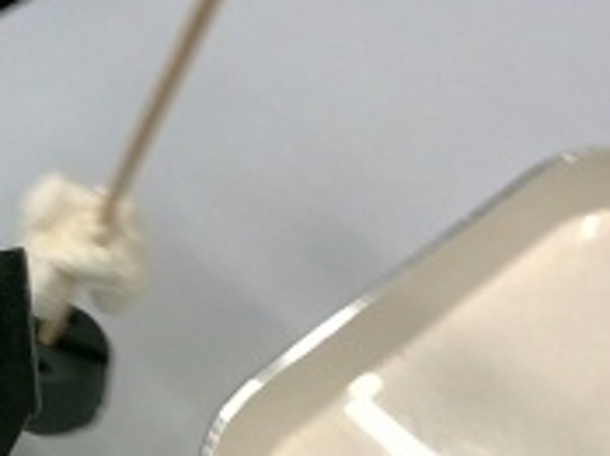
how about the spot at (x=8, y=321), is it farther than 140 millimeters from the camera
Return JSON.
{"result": false}

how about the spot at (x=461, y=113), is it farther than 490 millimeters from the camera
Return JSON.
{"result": false}

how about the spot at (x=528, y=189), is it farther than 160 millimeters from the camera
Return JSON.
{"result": true}

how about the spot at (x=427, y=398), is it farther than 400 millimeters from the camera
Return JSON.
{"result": false}

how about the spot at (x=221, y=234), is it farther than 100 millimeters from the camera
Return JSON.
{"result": true}

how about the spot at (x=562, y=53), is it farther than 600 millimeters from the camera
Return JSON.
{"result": false}

